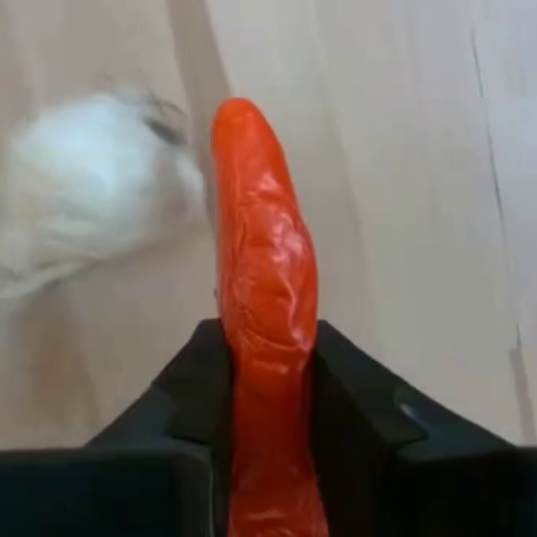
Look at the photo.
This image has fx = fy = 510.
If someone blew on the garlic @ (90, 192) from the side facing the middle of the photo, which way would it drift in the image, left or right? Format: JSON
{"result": "left"}
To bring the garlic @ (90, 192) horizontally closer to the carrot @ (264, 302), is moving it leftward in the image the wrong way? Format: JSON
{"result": "yes"}
